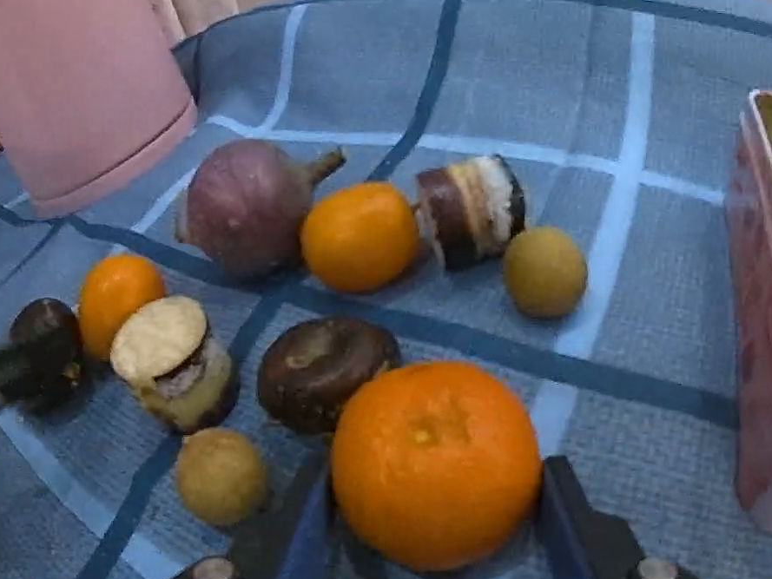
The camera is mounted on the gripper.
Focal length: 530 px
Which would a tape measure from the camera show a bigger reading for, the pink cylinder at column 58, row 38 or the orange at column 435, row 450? the pink cylinder
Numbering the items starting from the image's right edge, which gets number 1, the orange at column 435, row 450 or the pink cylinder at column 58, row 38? the orange
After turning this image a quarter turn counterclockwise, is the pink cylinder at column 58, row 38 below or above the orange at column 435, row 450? below
